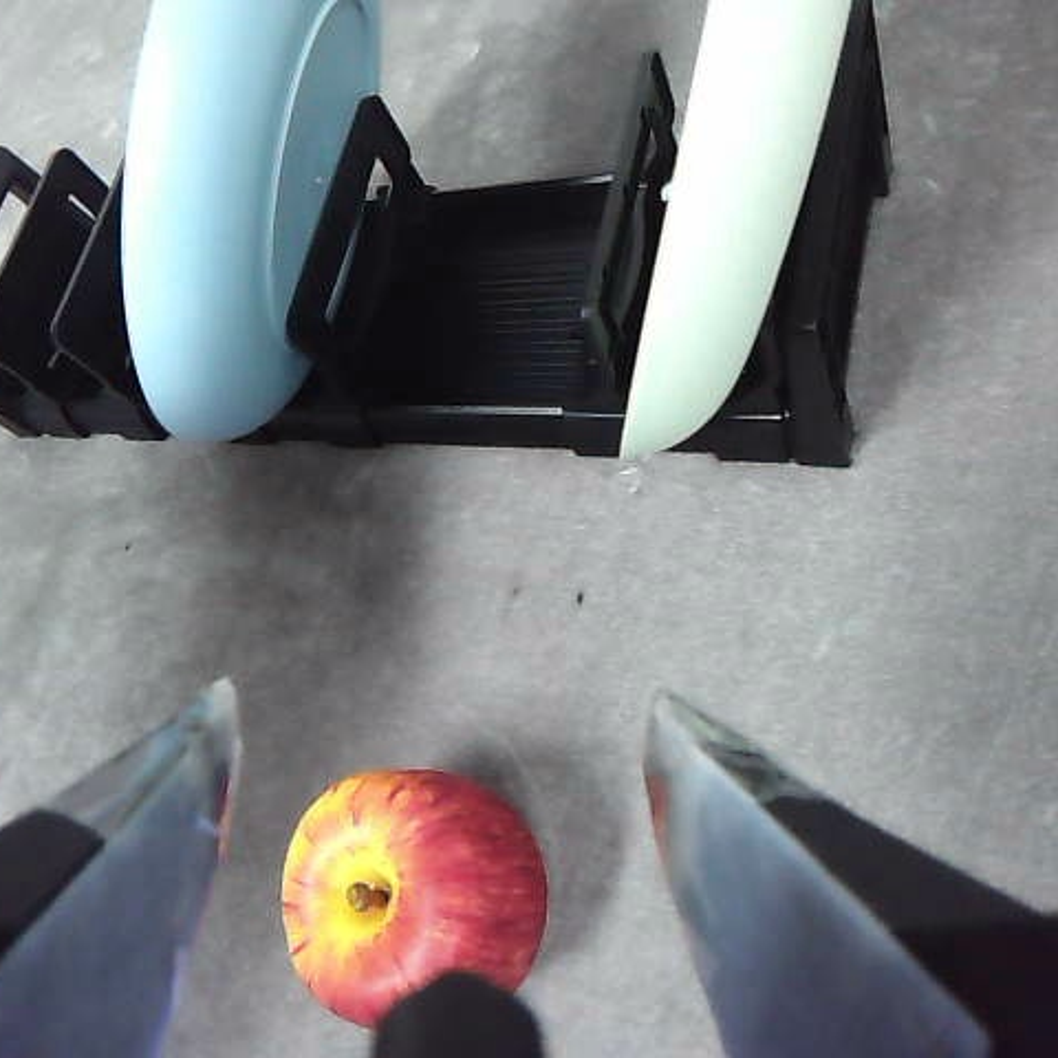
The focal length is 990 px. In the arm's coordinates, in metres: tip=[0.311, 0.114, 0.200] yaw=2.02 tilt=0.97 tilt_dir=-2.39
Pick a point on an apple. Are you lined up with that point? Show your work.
Apple: pixel (413, 871)
Where the gripper would land if it went straight down: (704, 930)
Error right in the image ~ -0.062 m
Error up in the image ~ 0.009 m
Image right, in the arm's axes = (cos(yaw), sin(yaw)) = (cos(2.02), sin(2.02)) = (-0.434, 0.901)
Image up, in the arm's axes = (-sin(yaw), cos(yaw)) = (-0.901, -0.434)
Move = error right * image right + error up * image up = -0.062 * (-0.434, 0.901) + 0.009 * (-0.901, -0.434) = (0.019, -0.060) m
New position = tip + move = (0.311, 0.114) + (0.019, -0.060) = (0.330, 0.054) m
Distance to move = sqrt(0.019**2 + (-0.060)**2) = 0.063 m
Lined up (within 0.02 m)? 0.063 >= 0.02, so no
